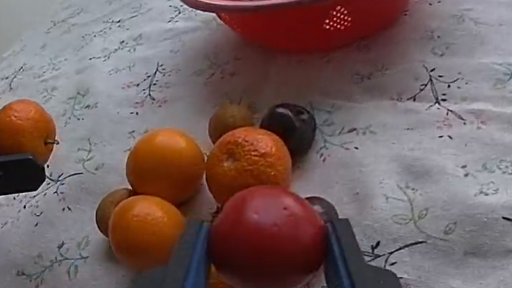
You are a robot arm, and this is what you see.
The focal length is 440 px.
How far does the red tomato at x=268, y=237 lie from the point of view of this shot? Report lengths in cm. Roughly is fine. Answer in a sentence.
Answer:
The z-distance from the camera to the red tomato at x=268, y=237 is 11 cm.
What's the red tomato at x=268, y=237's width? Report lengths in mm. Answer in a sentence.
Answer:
The real width of the red tomato at x=268, y=237 is roughly 31 mm.
